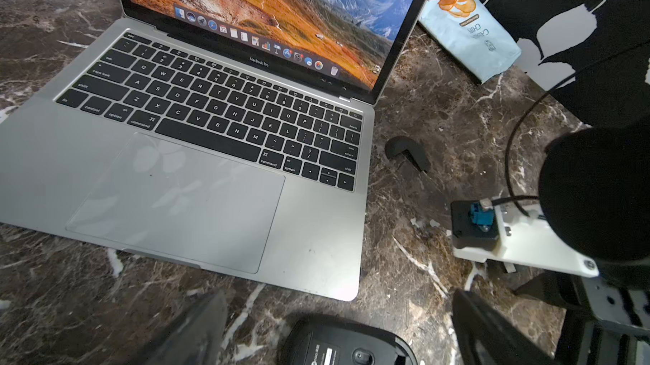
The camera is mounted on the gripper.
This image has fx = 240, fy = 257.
Q: For the gripper to avoid the rounded black plastic mouse seen at (346, 358), is the correct image-space direction down or up?
A: up
Q: Quick check: is the curved black plastic cover seen at (404, 148) within 0.4 meters of the fingertips on the gripper, as the crow flies? Write 1 for yes and 0 for no.
A: 1
Q: Moving forward 0.05 meters, would the gripper's fingertips go farther than the rounded black plastic mouse seen at (346, 358)? Write 1 for yes and 0 for no.
A: 1
